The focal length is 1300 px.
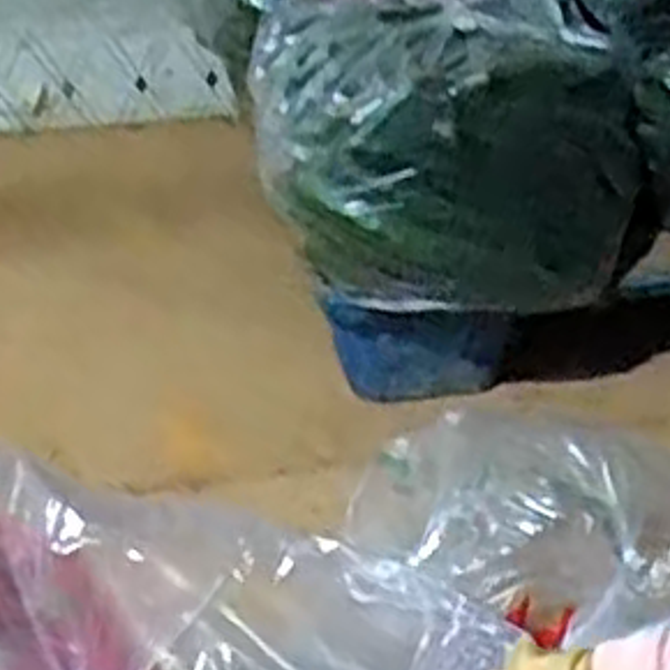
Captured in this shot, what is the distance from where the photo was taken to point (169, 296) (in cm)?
163.0

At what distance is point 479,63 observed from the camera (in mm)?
1245

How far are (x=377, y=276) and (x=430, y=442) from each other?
11.25 inches

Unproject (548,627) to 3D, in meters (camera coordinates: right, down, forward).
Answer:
(0.180, 0.245, 1.068)

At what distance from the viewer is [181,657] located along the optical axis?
64.8 cm

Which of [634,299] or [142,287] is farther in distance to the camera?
[142,287]

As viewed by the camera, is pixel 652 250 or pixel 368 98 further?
pixel 652 250

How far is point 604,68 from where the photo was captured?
131.3 centimetres

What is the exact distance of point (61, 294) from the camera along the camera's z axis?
162.4cm

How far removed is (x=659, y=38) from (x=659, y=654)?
1016 mm

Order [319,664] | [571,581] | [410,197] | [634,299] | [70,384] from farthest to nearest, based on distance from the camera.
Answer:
[70,384] > [634,299] > [410,197] > [571,581] > [319,664]

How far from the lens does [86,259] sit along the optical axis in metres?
1.680

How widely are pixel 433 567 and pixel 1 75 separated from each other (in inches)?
59.22

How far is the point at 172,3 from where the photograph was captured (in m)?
2.150

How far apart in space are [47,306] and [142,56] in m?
0.697

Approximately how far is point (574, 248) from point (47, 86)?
3.712 ft

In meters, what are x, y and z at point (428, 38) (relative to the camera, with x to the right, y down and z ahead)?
(0.090, -0.276, 1.269)

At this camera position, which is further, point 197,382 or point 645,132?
point 197,382

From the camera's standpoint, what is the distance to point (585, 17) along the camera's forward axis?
4.462 feet

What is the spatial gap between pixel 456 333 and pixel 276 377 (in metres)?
0.255

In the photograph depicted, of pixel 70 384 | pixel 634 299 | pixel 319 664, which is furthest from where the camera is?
pixel 70 384

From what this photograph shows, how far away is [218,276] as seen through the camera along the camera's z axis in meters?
1.704

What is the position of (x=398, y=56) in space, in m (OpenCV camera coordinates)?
(0.060, -0.250, 1.227)
